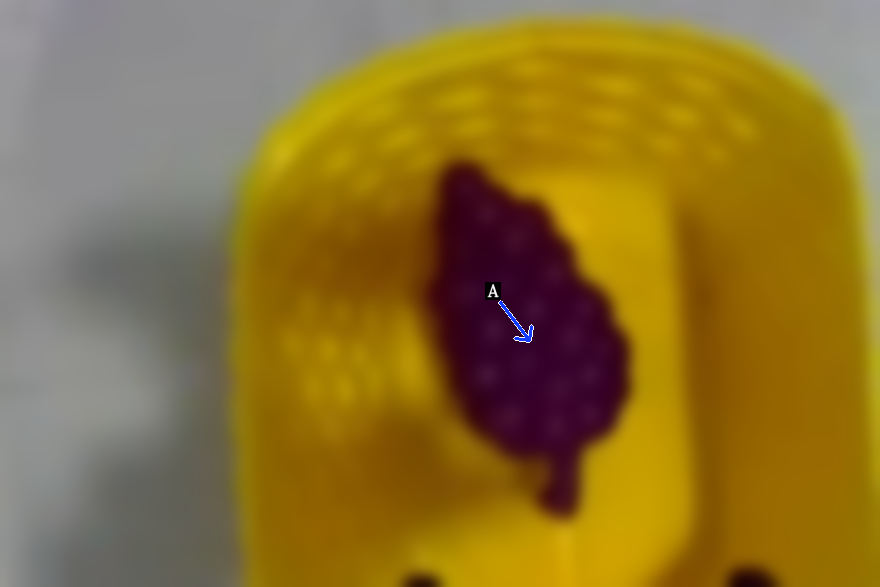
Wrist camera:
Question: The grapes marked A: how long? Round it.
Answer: around 12 centimeters

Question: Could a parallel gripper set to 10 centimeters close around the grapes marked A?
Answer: yes

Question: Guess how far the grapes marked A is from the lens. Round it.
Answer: around 29 centimeters

